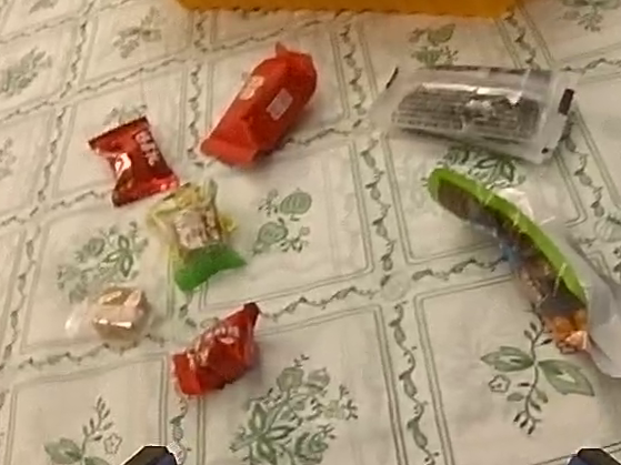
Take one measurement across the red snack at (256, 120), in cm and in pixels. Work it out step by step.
Real span ≈ 6.3 cm
Edge pixels: (227, 162), (304, 53)
Apparent span = √((304 − 227)² + (162 − 53)²) = 133 px
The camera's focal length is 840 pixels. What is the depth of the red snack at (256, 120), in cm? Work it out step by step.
Distance = focal length × real span ÷ apparent span = 840 × 6.3 ÷ 133 = 39.8 cm
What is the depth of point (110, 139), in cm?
41.2
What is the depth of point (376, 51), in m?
0.431
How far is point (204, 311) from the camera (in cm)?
34.1
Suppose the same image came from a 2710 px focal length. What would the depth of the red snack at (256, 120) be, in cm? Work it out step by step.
Distance = focal length × real span ÷ apparent span = 2710 × 6.3 ÷ 133 = 128.4 cm
